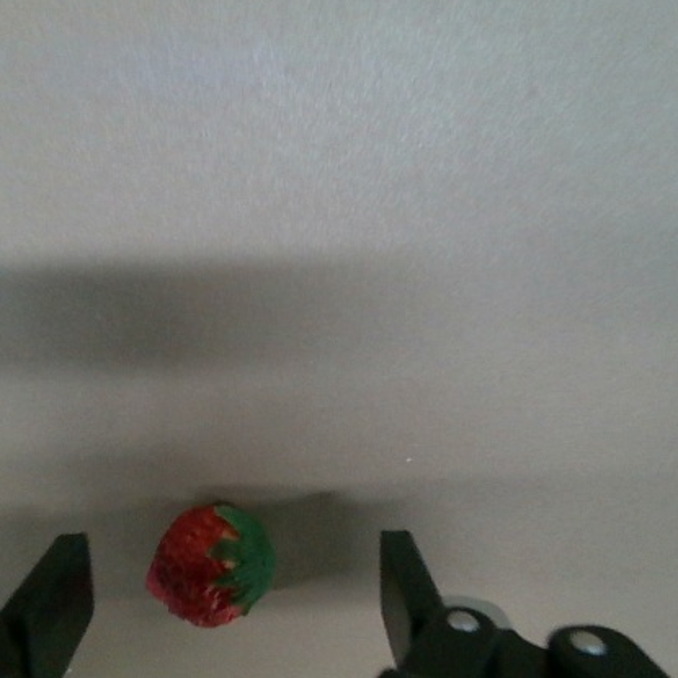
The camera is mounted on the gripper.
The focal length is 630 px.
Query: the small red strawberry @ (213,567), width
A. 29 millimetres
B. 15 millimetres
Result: A.
